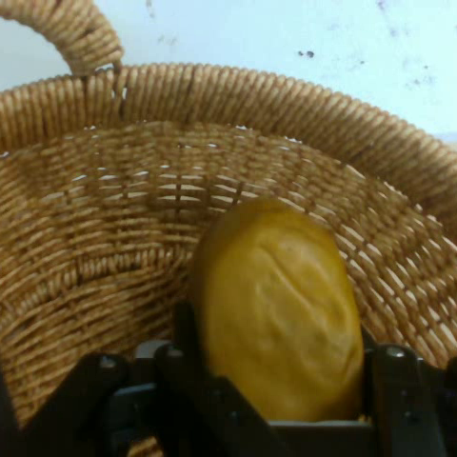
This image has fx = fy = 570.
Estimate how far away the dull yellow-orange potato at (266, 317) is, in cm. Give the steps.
Real size ≈ 4.0 cm
Opposite edges: (199, 333), (352, 297)
Size in the image = sqrt((352 - 199)^2 + (333 - 297)^2) = 157 px
Distance = focal length * real size / size in the image = 570 * 4.0 / 157 = 14.5 cm
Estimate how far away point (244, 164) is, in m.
0.203
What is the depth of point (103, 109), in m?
0.183
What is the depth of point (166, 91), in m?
0.178
